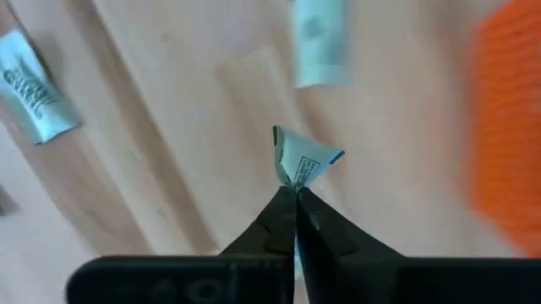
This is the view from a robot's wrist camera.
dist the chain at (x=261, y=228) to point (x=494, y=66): No chain in this image
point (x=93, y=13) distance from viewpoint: 16.2 cm
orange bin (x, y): (x=504, y=127)
